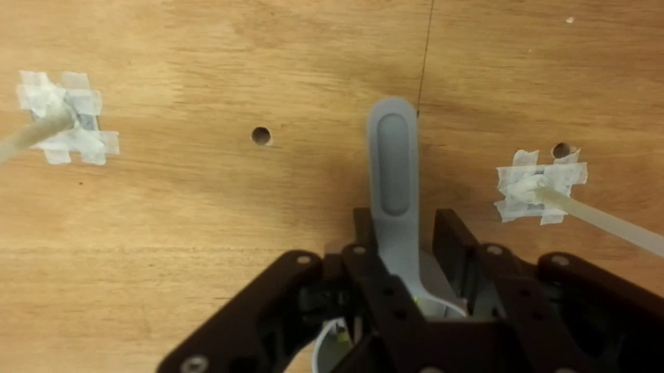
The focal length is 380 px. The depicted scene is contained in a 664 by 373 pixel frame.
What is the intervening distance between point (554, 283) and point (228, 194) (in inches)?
6.34

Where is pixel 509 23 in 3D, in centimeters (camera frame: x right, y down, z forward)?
(8.2, -7.7, 17.7)

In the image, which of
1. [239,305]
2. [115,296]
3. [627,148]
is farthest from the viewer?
[115,296]

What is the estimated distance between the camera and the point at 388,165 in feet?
0.469

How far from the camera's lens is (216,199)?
0.214 m

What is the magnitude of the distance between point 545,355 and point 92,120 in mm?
215

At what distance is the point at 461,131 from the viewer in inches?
7.83

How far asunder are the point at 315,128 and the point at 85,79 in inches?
4.53

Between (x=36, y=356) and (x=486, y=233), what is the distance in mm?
312

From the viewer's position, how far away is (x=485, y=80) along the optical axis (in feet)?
0.617

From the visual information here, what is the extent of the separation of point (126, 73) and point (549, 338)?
0.201m

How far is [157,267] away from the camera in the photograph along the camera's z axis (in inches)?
9.19

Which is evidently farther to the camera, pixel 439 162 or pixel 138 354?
pixel 138 354

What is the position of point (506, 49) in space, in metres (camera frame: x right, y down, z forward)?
(0.083, -0.066, 0.182)

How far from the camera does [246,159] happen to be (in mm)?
205

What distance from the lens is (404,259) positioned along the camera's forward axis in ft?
0.504

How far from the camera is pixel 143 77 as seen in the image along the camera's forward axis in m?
0.187

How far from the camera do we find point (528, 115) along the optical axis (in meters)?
0.195

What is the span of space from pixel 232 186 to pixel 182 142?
0.035 m

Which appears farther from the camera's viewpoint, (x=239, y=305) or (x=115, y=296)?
(x=115, y=296)

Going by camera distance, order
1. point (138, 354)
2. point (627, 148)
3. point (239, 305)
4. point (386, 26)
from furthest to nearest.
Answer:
1. point (138, 354)
2. point (627, 148)
3. point (386, 26)
4. point (239, 305)

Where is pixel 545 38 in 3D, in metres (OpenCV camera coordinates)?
(0.100, -0.071, 0.180)

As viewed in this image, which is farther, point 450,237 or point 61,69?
point 61,69
